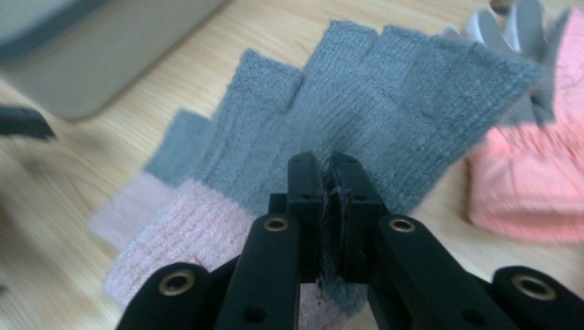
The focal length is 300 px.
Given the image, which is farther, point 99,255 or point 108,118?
point 108,118

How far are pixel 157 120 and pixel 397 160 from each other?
22.0 centimetres

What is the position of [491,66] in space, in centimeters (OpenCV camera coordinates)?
(6.7, -3.3, 9.9)

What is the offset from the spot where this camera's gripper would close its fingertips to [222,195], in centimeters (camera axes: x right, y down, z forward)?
(-4.6, 1.0, 4.9)

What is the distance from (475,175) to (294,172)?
6.11 inches

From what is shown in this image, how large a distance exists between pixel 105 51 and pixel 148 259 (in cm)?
19.4

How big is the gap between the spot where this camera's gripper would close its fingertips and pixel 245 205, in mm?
56

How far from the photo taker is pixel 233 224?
15.2cm

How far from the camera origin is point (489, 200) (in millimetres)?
174

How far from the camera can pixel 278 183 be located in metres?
0.155

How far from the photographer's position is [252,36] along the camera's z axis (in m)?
0.309

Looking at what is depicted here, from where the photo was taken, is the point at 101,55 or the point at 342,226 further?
the point at 101,55

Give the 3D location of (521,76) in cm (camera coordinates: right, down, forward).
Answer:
(7.4, -2.9, 9.6)

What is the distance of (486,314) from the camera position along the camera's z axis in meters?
0.046

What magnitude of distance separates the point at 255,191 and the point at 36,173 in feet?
0.685

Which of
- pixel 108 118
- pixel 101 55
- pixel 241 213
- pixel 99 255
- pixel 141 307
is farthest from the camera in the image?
pixel 108 118

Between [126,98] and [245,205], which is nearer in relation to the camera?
[245,205]

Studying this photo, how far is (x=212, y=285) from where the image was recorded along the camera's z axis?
55 mm

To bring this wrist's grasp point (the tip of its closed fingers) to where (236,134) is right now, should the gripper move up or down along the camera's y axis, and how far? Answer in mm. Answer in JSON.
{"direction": "up", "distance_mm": 24}

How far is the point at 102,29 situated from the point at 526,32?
1.124 ft

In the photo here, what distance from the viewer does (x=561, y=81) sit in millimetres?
199

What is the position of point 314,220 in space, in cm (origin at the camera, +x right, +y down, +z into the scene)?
(0.6, 1.4, 7.5)

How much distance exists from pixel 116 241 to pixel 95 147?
0.092 metres

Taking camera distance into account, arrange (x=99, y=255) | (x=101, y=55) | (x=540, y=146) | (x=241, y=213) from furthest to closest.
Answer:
(x=101, y=55) > (x=99, y=255) > (x=540, y=146) > (x=241, y=213)

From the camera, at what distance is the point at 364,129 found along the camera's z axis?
13.1 cm

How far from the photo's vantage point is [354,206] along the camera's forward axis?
0.073m

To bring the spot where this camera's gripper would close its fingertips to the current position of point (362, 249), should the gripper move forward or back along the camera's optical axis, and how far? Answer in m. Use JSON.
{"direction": "back", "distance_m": 0.036}
